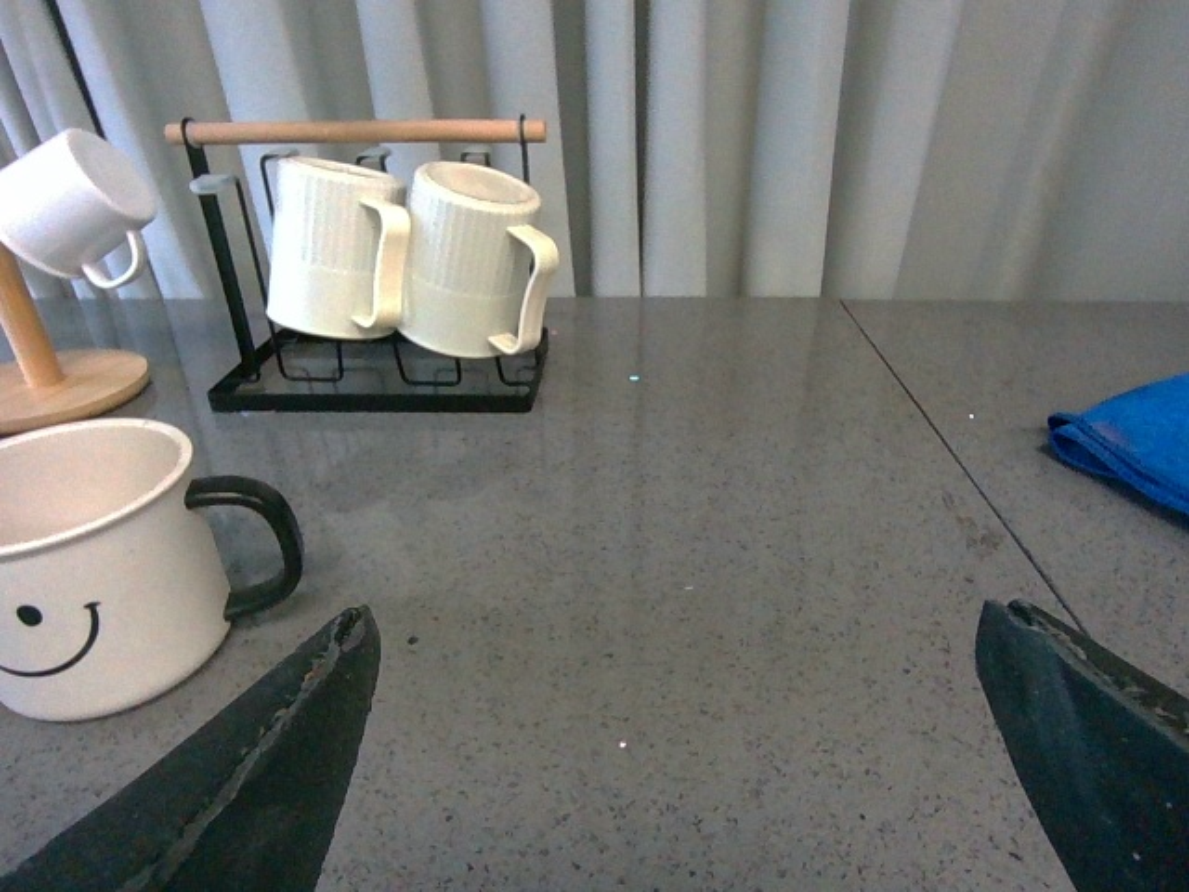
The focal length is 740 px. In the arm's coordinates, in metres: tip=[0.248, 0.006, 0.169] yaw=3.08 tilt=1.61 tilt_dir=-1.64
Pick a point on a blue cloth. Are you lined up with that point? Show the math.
Blue cloth: at (1134, 437)
Spot straight below the gripper: below the picture
Offset right in the picture ≈ 0.298 m
Offset up in the picture ≈ 0.298 m
Picture right, in the arm's axes = (cos(yaw), sin(yaw)) = (cos(3.08), sin(3.08)) = (-0.998, 0.062)
Picture up, in the arm's axes = (-sin(yaw), cos(yaw)) = (-0.062, -0.998)
Move = offset right × picture right + offset up × picture up = 0.298 × (-0.998, 0.062) + 0.298 × (-0.062, -0.998) = (-0.316, -0.279) m
Target = tip + move = (0.248, 0.006) + (-0.316, -0.279) = (-0.068, -0.273) m
Length of the move = √((-0.316)² + (-0.279)²) = 0.422 m
Lined up (within 0.02 m)? 0.422 ≥ 0.02, so no
